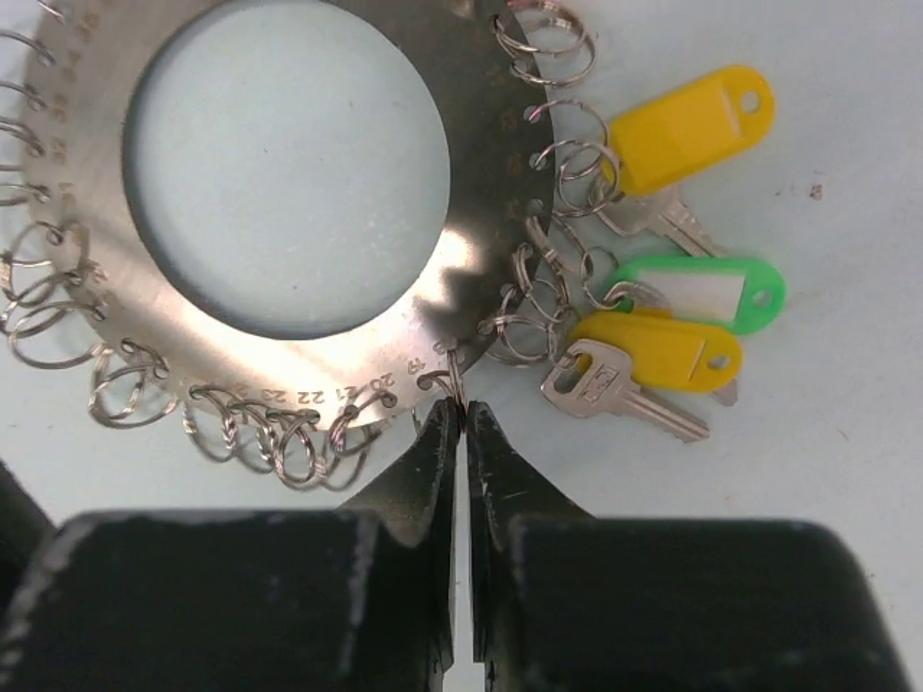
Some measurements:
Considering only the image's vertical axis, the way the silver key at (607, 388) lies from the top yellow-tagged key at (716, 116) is down.
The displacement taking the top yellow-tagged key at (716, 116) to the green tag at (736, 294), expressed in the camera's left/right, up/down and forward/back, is 1 centimeter right, 5 centimeters down and 1 centimeter forward.
